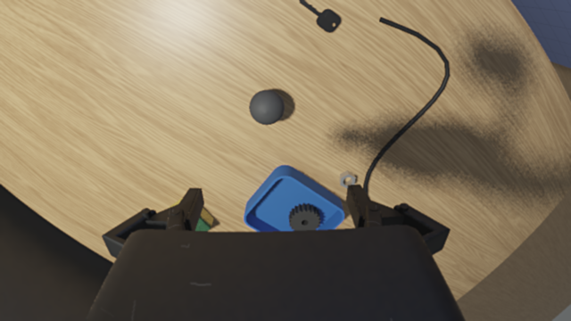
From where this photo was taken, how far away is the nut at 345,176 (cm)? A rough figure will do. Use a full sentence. The nut at 345,176 is at a depth of 37 centimetres.
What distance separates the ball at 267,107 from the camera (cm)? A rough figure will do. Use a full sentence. The z-distance from the camera to the ball at 267,107 is 30 centimetres.
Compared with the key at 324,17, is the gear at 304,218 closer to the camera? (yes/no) No
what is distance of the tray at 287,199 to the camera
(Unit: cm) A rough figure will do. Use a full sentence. Seen from the camera, the tray at 287,199 lies at a depth of 40 centimetres.
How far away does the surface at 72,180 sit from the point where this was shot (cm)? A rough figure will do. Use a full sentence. Along the camera's viewing axis, the surface at 72,180 is 39 centimetres out.
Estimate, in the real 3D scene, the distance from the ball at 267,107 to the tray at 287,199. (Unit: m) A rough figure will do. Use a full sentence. From the ball at 267,107 to the tray at 287,199 it is 0.15 metres.
